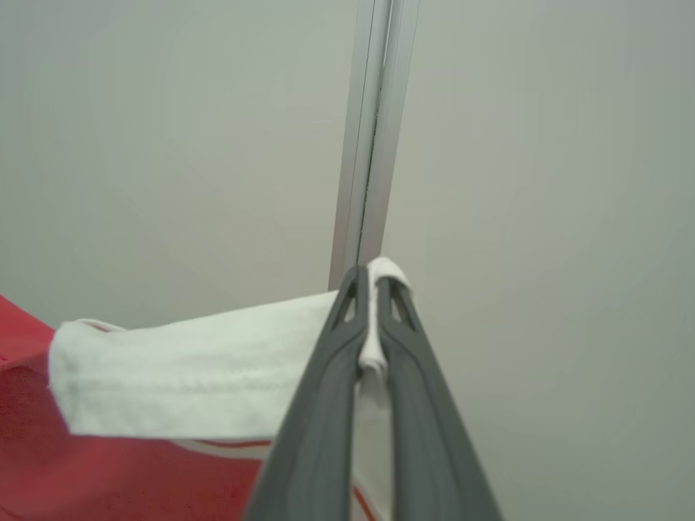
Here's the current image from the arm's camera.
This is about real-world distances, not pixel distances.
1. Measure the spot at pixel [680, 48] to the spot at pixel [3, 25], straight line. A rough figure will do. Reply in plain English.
Looks like 94 cm.
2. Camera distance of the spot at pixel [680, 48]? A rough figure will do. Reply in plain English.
The depth is 33 cm.
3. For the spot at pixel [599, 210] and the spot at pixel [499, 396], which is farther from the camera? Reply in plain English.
It's the spot at pixel [499, 396].
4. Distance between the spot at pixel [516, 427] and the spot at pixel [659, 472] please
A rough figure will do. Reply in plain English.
roughly 21 cm
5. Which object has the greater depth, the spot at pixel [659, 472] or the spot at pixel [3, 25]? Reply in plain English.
The spot at pixel [3, 25], I'd say.
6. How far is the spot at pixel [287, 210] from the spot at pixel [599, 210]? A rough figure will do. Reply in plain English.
~41 cm
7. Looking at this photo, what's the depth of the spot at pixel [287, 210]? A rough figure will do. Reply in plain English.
The camera is 52 cm from the spot at pixel [287, 210].
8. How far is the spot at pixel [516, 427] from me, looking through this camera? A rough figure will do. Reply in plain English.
Approximately 51 cm.
